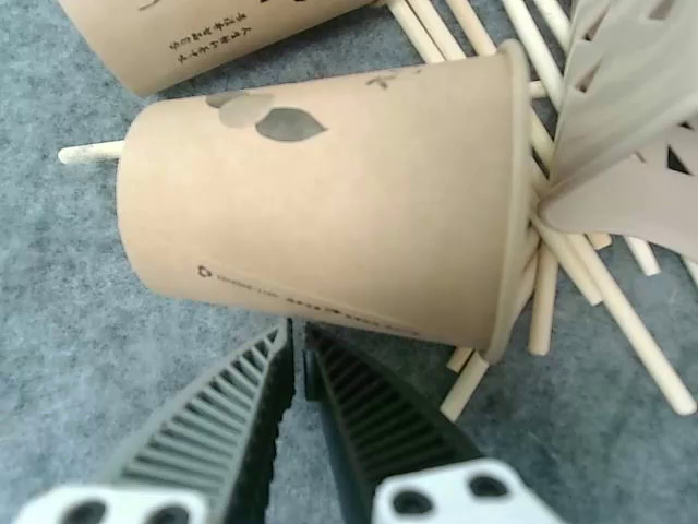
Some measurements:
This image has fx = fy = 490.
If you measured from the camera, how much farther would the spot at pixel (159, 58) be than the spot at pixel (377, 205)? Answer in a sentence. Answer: The spot at pixel (159, 58) is more remote from the camera than the spot at pixel (377, 205) by 4.7 cm.
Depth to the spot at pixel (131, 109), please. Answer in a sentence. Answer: The camera sees the spot at pixel (131, 109) at a depth of 16.2 cm.
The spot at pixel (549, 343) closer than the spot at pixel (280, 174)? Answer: nope
